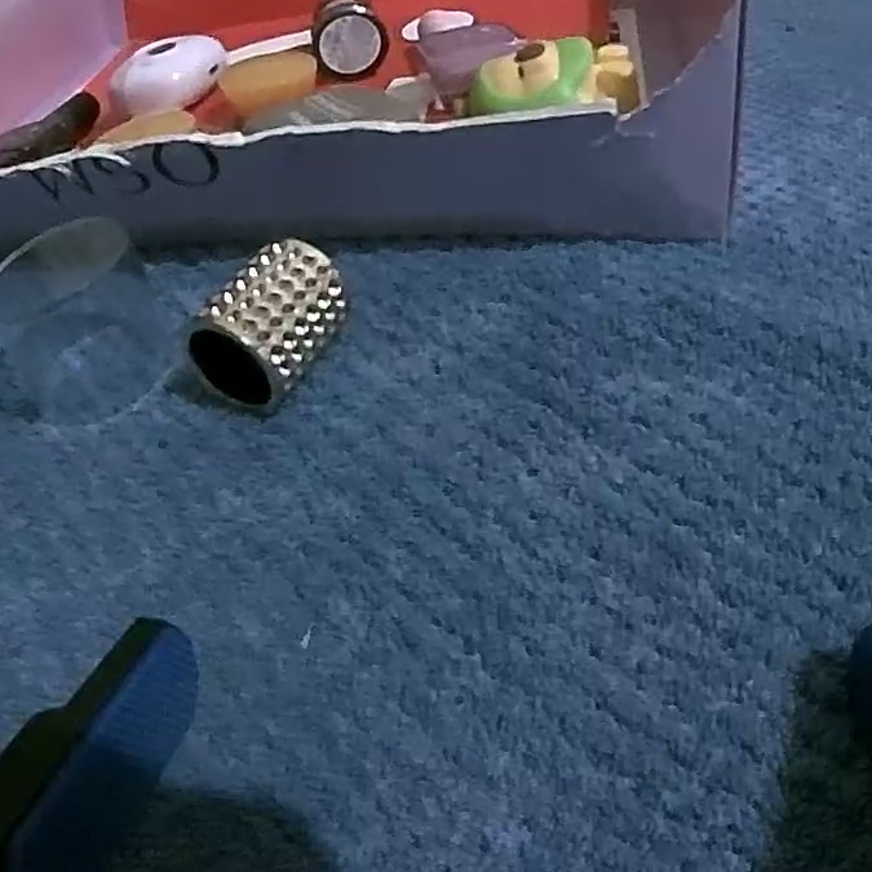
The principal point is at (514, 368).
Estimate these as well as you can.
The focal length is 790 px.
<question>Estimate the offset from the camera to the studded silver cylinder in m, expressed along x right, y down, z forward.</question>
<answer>(-0.049, -0.014, 0.151)</answer>
